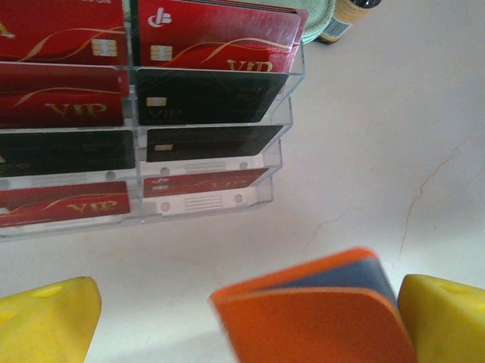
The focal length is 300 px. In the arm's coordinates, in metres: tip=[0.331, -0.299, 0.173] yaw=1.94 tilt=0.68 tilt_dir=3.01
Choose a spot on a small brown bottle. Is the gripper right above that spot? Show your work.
Small brown bottle: at (349, 11)
Going straight down, the gripper lands at: (176, 251)
Gap right in the image ≈ 0.133 m
Gap up in the image ≈ 0.199 m
Image right, in the arm's axes = (cos(yaw), sin(yaw)) = (cos(1.94), sin(1.94)) = (-0.361, 0.933)
Image up, in the arm's axes = (-sin(yaw), cos(yaw)) = (-0.933, -0.361)
Move = gap right × image right + gap up × image up = 0.133 × (-0.361, 0.933) + 0.199 × (-0.933, -0.361) = (-0.234, 0.052) m
Goal = tip + move = (0.331, -0.299) + (-0.234, 0.052) = (0.097, -0.247) m
Length of the move = √((-0.234)² + 0.052²) = 0.240 m
Lined up (within 0.02 m)? 0.240 ≥ 0.02, so no
